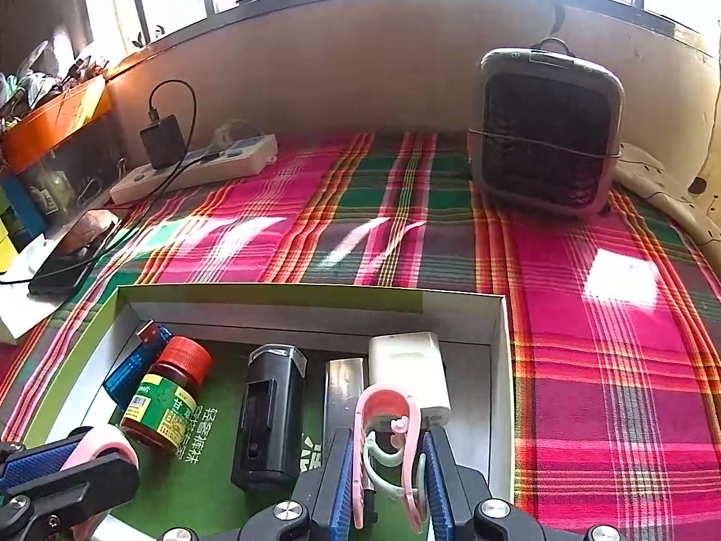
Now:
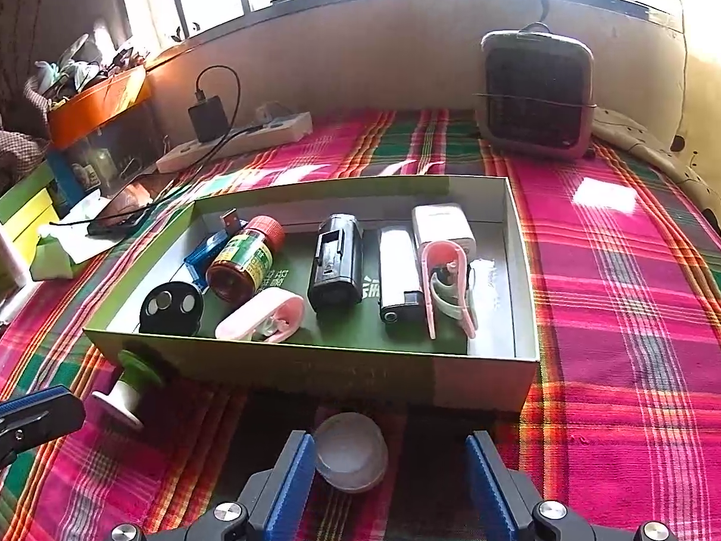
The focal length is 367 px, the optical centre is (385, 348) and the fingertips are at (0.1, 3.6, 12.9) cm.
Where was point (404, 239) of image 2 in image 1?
[357, 387]
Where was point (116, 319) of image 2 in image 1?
[51, 435]
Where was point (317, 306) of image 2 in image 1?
[244, 488]
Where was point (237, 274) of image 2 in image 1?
[149, 438]
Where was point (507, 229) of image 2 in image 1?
[495, 362]
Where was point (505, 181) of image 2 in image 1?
[497, 290]
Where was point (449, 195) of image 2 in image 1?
[423, 316]
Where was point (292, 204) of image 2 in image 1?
[227, 305]
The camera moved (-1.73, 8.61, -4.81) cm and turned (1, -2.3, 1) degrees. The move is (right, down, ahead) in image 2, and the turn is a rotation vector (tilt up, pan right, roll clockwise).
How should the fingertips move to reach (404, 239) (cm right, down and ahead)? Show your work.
Same point in image 1: (357, 387)
Lens distortion: small
With the camera's turn undone = (357, 387) rotated by (-1, 2.3, -1) degrees = (372, 394)
Disparity in y = 394 - 239 = 155 px
Pixels from centre = 394 - 348 = 46 px
Depth = (focal length * move down - pixels from centre * move ahead) / disparity = (367 * 8.61 - 46 * (-4.81)) / 155 = (3159.87 - (-221.26)) / 155 = 3381.13 / 155 = 21.8 cm
Right of the camera = (x - centre x) * depth / focal length = (404 - 385) * 21.8 / 367 = 1.1 cm
Down from the camera = (y - centre y) * depth / focal length = (239 - 348) * 21.8 / 367 = -6.5 cm
Offset = (right, down, depth) - fingertips = (1.1, -6.5, 21.8) - (0.1, 3.6, 12.9) = (1.0, -10.1, 8.9) cm
Between the fingers? no
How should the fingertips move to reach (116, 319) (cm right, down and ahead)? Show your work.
Same point in image 1: (51, 435)
Lens distortion: too large to triangulate
Estimated depth ~ 19.0 cm
Right of the camera ~ -17.4 cm
Down from the camera ~ -1.9 cm
Offset = (right, down, depth) - fingertips = (-17.4, -1.9, 19.0) - (0.1, 3.6, 12.9) = (-17.5, -5.5, 6.1) cm
Between the fingers? no
